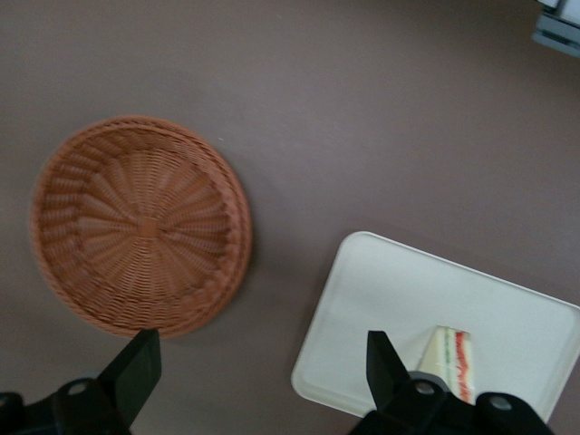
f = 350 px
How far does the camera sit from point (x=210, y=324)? ~0.520 m
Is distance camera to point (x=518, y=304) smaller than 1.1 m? Yes
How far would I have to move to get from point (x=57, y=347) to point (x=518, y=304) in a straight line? ~0.689 m
